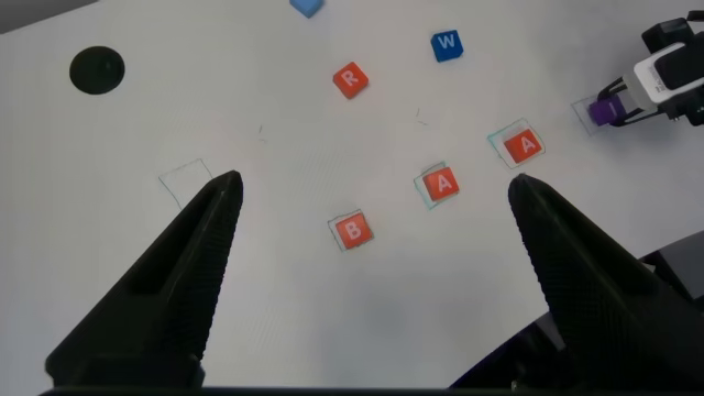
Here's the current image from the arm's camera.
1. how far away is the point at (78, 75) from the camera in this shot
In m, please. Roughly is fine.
0.40 meters
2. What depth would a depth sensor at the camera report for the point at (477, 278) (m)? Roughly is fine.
0.40 meters
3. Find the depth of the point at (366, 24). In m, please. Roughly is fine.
0.44 meters
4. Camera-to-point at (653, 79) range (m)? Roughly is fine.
0.30 meters
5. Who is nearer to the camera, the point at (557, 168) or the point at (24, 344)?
the point at (24, 344)
